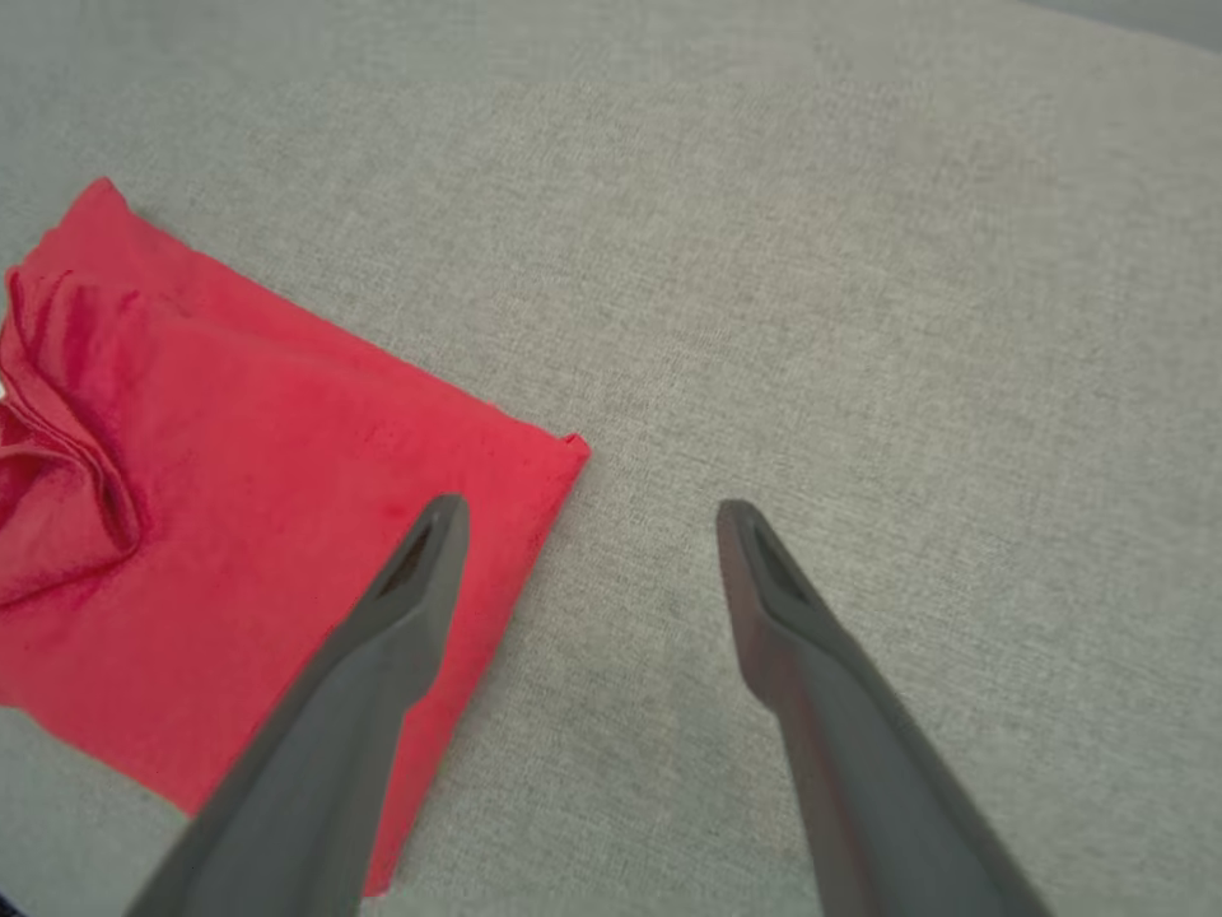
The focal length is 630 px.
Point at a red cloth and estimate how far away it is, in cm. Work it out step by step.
Position in the image: (204, 462)
Endpoints: (103, 760), (331, 325)
Size in pixels = sqrt((331 - 103)^2 + (760 - 325)^2) = 491 px
Real size ≈ 16.1 cm
Depth = focal length * real size / size in pixels = 630 * 16.1 / 491 = 20.7 cm
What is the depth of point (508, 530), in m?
0.194
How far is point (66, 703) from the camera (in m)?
0.199
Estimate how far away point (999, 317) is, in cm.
20.3
